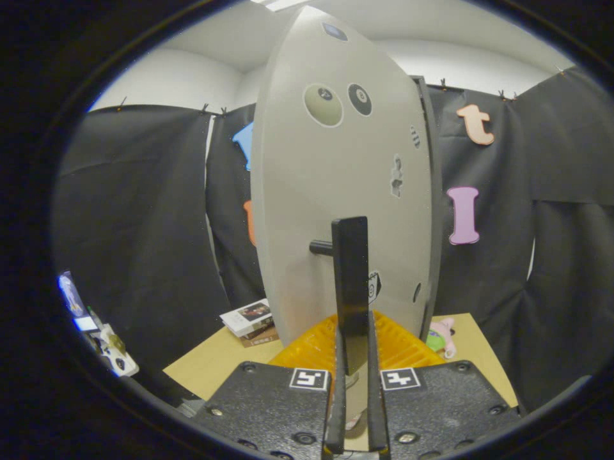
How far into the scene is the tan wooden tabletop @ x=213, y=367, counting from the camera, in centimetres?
Estimated at 53 centimetres.

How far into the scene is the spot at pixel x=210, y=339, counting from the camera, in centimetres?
Estimated at 72 centimetres.

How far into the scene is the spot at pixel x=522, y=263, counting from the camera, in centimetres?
Estimated at 68 centimetres.

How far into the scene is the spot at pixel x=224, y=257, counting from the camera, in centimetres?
Estimated at 124 centimetres.

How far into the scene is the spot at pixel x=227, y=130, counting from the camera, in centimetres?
Estimated at 119 centimetres.

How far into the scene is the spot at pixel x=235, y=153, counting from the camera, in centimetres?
Estimated at 117 centimetres.

